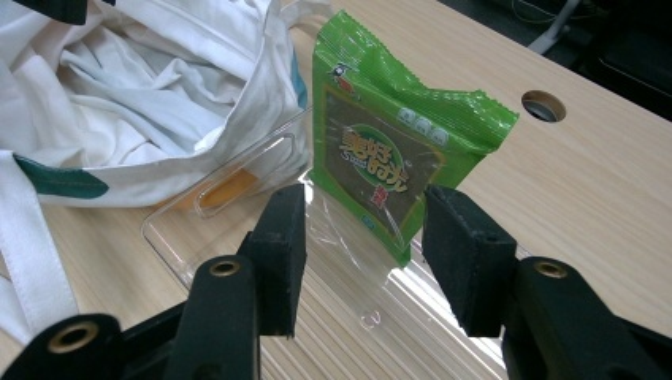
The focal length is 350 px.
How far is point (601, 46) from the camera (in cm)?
80.3
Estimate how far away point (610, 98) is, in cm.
39.2
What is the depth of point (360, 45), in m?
0.187
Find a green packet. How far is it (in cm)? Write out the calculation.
Location: (404, 135)
Opposite edges: (313, 75), (454, 186)
Size in pixels = √((454 - 313)² + (186 - 75)²) = 179 px
True size ≈ 10.2 cm
Distance = focal length · true size / size in pixels = 350 · 10.2 / 179 = 19.9 cm
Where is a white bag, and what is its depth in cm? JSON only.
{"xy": [143, 92], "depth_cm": 31.3}
